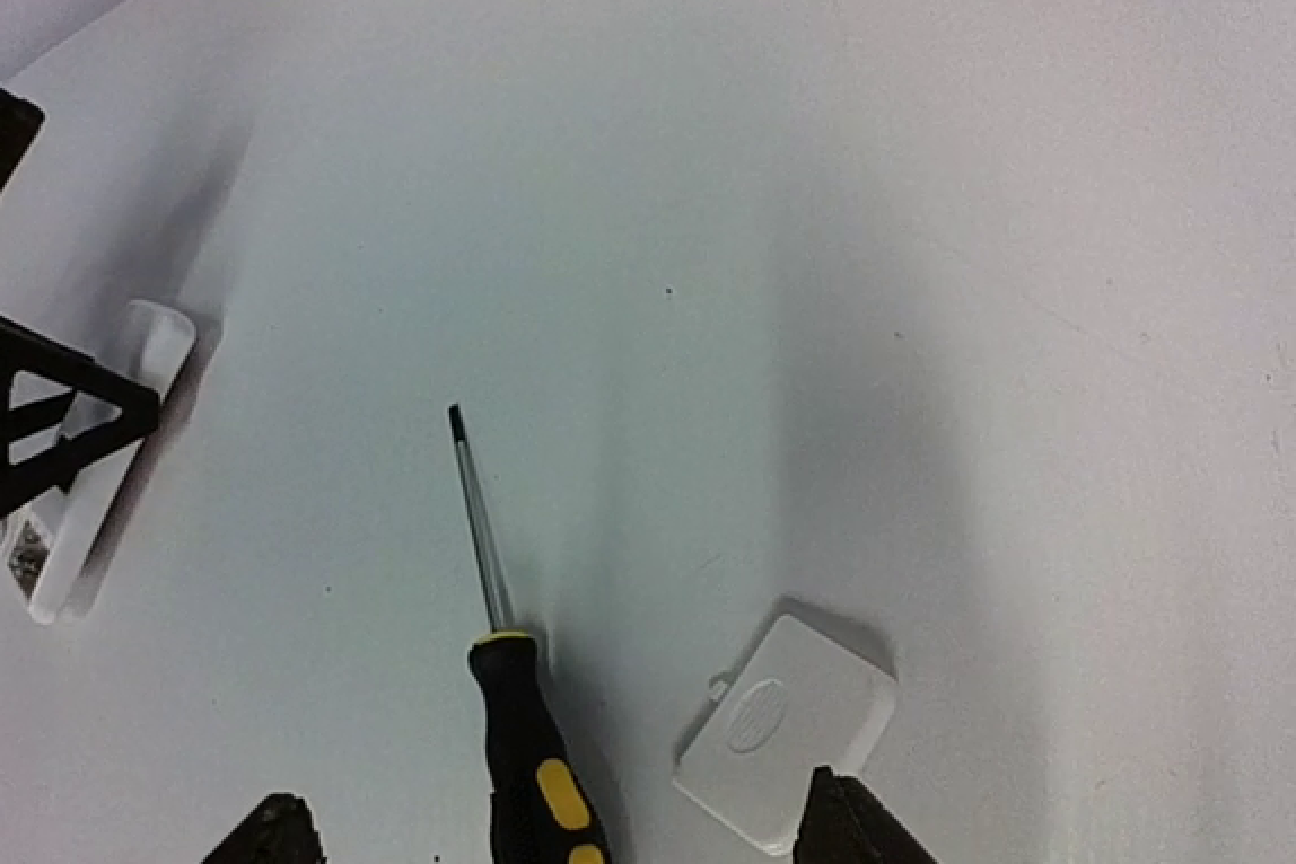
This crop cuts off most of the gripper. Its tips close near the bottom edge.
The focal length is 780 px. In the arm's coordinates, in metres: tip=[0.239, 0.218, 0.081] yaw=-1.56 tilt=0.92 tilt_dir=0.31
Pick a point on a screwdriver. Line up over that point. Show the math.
Screwdriver: pixel (529, 779)
Spot straight below the gripper: (690, 794)
Error right in the picture ≈ -0.033 m
Error up in the picture ≈ 0.005 m
Picture right, in the arm's axes = (cos(yaw), sin(yaw)) = (cos(-1.56), sin(-1.56)) = (0.011, -1.000)
Picture up, in the arm's axes = (-sin(yaw), cos(yaw)) = (1.000, 0.011)
Move = error right · picture right + error up · picture up = -0.033 · (0.011, -1.000) + 0.005 · (1.000, 0.011) = (0.005, 0.033) m
Target = tip + move = (0.239, 0.218) + (0.005, 0.033) = (0.244, 0.251) m
Length of the move = √(0.005² + 0.033²) = 0.033 m
Lined up before the move (within 0.02 m)? 0.033 ≥ 0.02, so no
